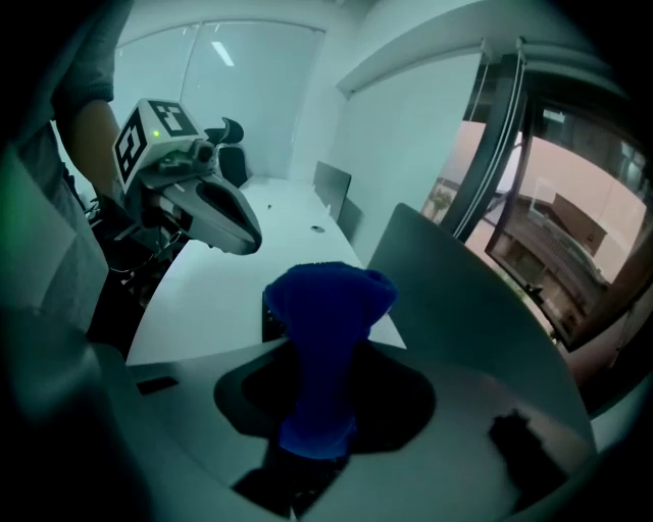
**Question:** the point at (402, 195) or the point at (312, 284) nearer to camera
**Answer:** The point at (312, 284).

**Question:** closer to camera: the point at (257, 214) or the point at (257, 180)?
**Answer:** The point at (257, 214).

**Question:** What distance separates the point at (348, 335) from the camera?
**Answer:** 86 millimetres.

